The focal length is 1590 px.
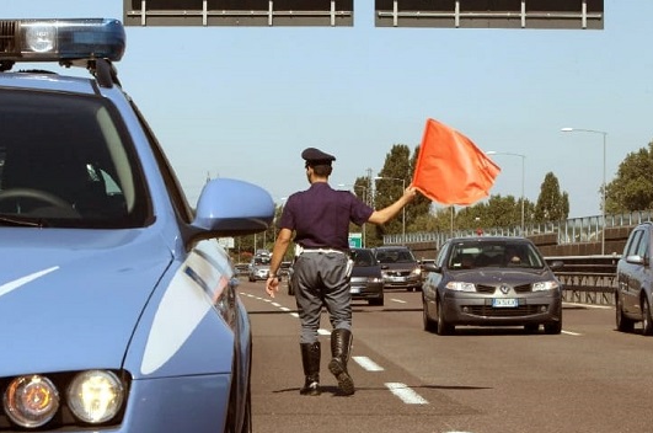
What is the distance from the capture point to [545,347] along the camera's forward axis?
18857 millimetres

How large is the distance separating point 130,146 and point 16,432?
1.79m

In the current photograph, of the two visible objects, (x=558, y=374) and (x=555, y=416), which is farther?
(x=558, y=374)

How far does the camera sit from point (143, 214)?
4.68m

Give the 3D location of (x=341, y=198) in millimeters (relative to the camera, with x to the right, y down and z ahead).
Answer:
(119, -143, 12792)

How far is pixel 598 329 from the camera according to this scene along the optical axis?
943 inches

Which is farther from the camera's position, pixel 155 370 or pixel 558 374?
pixel 558 374

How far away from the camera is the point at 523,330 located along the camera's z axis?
24049 mm

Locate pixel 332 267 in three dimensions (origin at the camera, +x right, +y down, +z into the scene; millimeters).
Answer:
(49, 406, 12664)

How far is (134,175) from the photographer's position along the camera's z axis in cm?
493

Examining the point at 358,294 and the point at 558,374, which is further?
the point at 358,294

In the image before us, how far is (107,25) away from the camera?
6324mm

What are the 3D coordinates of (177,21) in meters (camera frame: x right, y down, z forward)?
(-2.80, -3.67, 29.95)

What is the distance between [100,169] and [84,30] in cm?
151

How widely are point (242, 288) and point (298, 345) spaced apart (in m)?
47.3

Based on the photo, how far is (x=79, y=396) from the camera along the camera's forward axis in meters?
3.49

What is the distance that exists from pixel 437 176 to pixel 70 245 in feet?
21.4

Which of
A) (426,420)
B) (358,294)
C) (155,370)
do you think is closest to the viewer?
(155,370)

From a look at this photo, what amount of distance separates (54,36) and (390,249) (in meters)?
51.5

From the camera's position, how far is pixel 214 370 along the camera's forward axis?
3.75 m

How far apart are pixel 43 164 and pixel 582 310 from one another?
2875 centimetres

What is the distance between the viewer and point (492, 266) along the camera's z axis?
925 inches

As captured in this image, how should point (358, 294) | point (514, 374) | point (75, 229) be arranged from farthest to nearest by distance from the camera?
point (358, 294) → point (514, 374) → point (75, 229)
